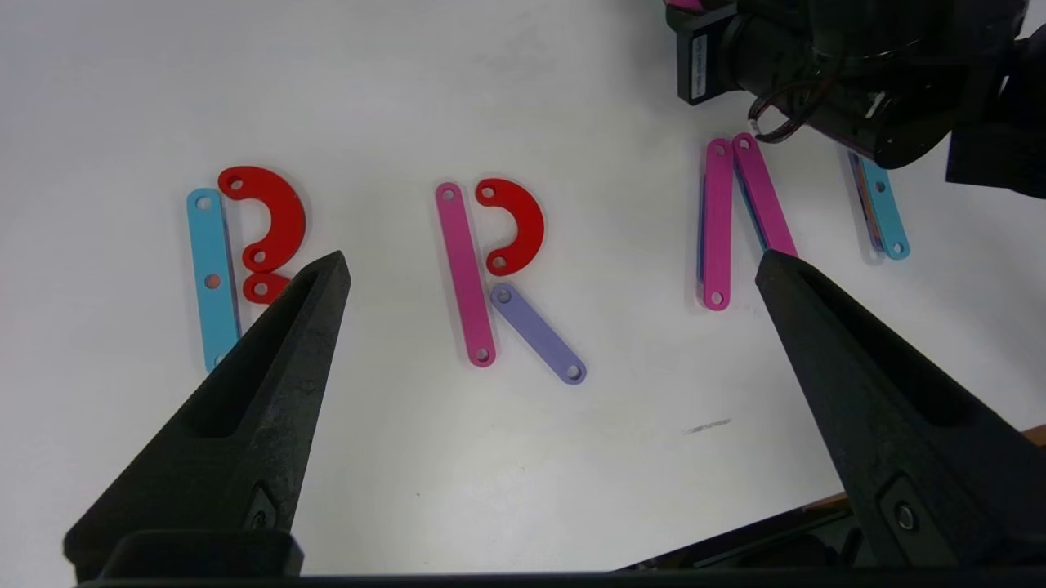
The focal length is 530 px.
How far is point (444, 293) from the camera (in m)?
0.361
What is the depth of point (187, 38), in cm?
35.8
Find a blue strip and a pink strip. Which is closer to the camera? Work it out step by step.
Blue strip: at (212, 262), depth ≈ 33.0 cm
Pink strip: at (448, 193), depth ≈ 36.7 cm
Compare the depths: 33.0 < 36.7
Closer: blue strip
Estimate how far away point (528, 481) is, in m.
0.353
